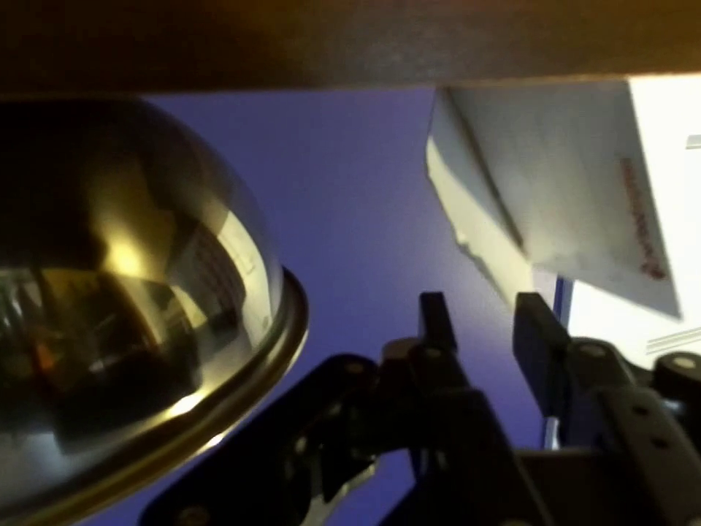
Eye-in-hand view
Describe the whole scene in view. A shiny, rounded metal object with a rim sits on the left against a blue-purple surface, and a pale box-like object with faint reddish markings is at the upper right. Dark gripper fingers reach in from the bottom, and a brown strip runs across the top.
I need to know: is the metal bowl at (111, 292) over 300 millimetres from the camera? nope
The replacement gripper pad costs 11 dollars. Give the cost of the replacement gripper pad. 11 dollars
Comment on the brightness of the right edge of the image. Very bright and overexposed.
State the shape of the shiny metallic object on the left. It is rounded like a dome, with a flared rim.
